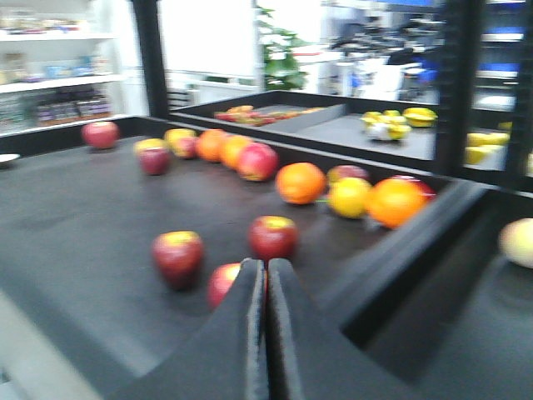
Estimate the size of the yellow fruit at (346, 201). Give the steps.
Physical span ≈ 7.9 cm
Endpoints: (342, 216), (353, 178)
Span in the image = sqrt((353 - 342)^2 + (216 - 178)^2) = 40 px
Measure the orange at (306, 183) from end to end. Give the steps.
Physical span ≈ 10.9 cm
Endpoints: (276, 183), (326, 183)
Span in the image = 326 - 276 = 50 px
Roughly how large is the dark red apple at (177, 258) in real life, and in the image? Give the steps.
Physical span ≈ 8.2 cm
Endpoints: (177, 231), (177, 289)
Span in the image = 289 - 231 = 58 px
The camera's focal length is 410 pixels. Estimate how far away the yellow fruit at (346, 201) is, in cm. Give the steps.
Depth = focal length * physical span / span in the image = 410 * 7.9 / 40 = 81.0 cm
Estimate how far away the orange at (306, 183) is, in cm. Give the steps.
Depth = focal length * physical span / span in the image = 410 * 10.9 / 50 = 89.4 cm
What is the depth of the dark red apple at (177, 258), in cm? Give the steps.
Depth = focal length * physical span / span in the image = 410 * 8.2 / 58 = 58.0 cm
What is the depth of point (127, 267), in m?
0.66
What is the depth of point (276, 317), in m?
0.09
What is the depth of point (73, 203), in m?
0.92
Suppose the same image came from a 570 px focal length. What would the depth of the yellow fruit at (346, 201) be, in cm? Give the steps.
Depth = focal length * physical span / span in the image = 570 * 7.9 / 40 = 112.6 cm
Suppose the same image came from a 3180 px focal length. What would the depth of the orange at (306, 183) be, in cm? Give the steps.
Depth = focal length * physical span / span in the image = 3180 * 10.9 / 50 = 693.2 cm
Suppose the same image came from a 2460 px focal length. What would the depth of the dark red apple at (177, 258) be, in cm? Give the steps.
Depth = focal length * physical span / span in the image = 2460 * 8.2 / 58 = 347.8 cm
